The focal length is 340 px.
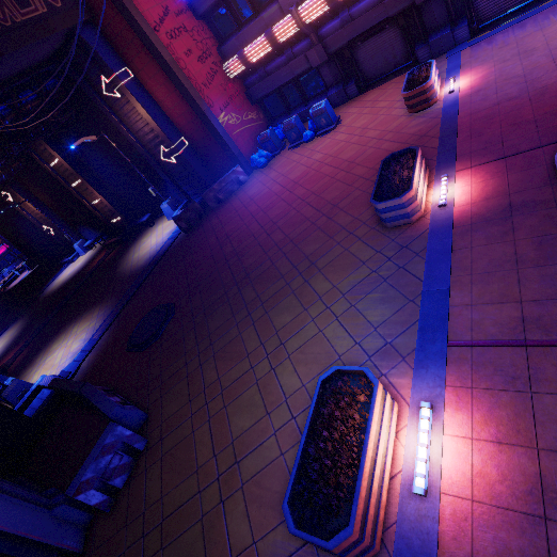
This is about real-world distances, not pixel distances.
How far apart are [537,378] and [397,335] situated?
6.95 feet

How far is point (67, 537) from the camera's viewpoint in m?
7.12

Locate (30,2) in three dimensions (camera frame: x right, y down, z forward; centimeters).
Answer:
(-941, -1048, 1237)

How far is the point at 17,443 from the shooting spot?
36.6 ft

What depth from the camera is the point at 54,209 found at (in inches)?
1095

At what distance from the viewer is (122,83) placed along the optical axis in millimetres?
15217

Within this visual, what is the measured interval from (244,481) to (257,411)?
4.05ft

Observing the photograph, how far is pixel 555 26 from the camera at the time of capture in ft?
34.2

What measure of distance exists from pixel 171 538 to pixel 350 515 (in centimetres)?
380

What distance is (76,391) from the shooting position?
1017 cm

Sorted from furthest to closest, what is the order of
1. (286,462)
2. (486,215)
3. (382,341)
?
1. (486,215)
2. (382,341)
3. (286,462)

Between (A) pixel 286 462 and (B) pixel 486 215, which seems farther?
(B) pixel 486 215

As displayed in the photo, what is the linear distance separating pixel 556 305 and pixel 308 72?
16514 mm

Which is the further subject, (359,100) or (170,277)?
(359,100)

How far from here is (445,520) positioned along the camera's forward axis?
4.27 metres

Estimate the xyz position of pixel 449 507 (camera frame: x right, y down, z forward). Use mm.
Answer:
(2085, 2767, 4322)

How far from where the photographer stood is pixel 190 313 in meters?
11.3

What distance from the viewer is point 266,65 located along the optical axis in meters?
17.4

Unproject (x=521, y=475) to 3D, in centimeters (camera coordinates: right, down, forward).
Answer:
(284, 229, 413)

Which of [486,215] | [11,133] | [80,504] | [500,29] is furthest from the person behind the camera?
[11,133]

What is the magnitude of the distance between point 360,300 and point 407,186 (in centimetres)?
295

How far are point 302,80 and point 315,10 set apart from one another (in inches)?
149

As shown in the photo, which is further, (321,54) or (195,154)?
(195,154)
